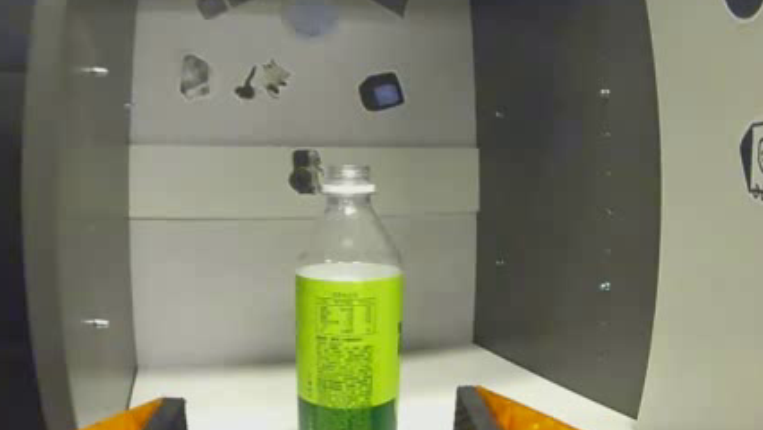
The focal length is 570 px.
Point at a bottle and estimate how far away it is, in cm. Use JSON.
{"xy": [351, 266], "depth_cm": 31.3}
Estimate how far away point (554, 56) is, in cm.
43.4
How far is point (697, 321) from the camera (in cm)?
26.2
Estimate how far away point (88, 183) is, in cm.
30.2
